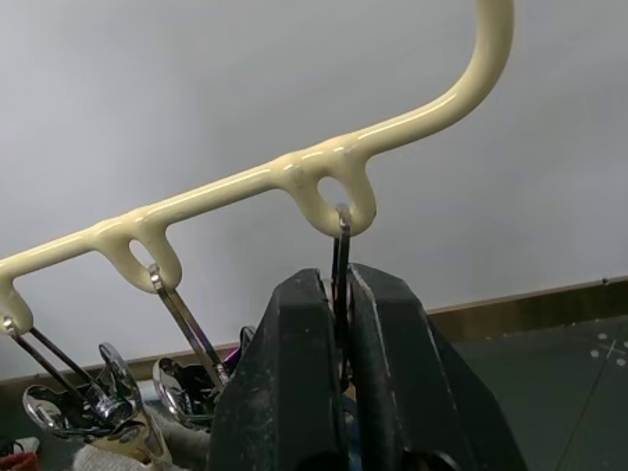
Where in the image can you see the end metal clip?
[339,250]

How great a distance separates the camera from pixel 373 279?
0.300ft

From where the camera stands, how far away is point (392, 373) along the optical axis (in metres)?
0.069

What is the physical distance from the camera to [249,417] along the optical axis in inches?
2.55

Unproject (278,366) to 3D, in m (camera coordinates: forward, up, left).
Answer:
(0.069, -0.017, 0.004)

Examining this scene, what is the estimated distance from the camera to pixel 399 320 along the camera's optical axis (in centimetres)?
7.8

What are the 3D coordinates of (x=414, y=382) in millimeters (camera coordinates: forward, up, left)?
(68, -18, -12)

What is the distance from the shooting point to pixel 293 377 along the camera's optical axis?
0.067m

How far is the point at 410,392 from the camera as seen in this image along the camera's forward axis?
0.066 metres

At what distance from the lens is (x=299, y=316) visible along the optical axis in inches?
3.09

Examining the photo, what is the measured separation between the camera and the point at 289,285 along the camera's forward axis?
0.088 metres
